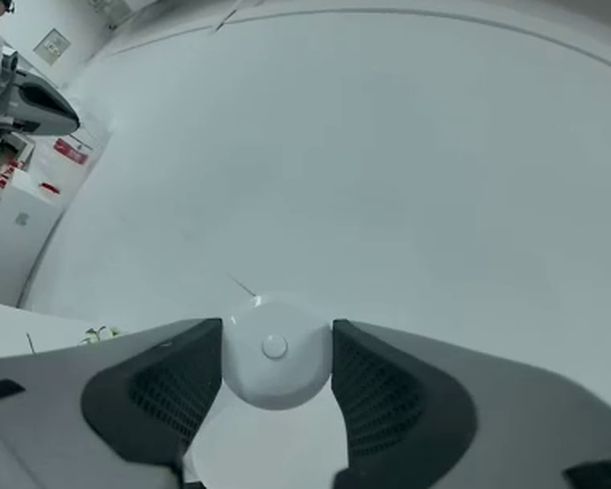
Operator: So how much further back is the spot at pixel (352, 110) than the spot at pixel (502, 187), then, in centimeters?
Robot: 14 cm
Operator: If I'm looking through this camera, how far away is the spot at pixel (74, 308), in centimeters?
Robot: 68 cm
Operator: Where along the depth axis is the spot at pixel (315, 160), counting from the camera, in centimeters?
Robot: 54 cm
Operator: Can you tell if the spot at pixel (251, 57) is closer to the camera than the spot at pixel (356, 214)?
Robot: No
Operator: What is the distance between the camera and the spot at pixel (438, 52), in centimeters?
Robot: 52 cm
